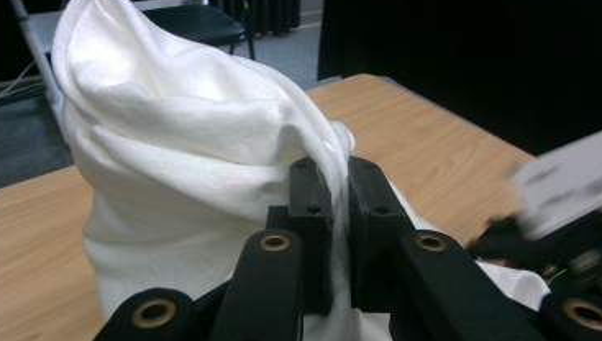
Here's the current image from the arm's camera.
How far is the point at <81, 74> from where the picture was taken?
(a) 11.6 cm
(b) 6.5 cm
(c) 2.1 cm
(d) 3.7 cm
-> (a) 11.6 cm
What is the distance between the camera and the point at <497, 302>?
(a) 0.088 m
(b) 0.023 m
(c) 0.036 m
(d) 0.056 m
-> (d) 0.056 m
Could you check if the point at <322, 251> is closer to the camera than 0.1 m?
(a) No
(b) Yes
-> (b) Yes
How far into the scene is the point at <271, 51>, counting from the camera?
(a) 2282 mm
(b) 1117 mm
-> (a) 2282 mm
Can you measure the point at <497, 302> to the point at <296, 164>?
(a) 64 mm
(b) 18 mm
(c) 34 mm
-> (a) 64 mm
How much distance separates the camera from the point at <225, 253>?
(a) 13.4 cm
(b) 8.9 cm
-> (a) 13.4 cm
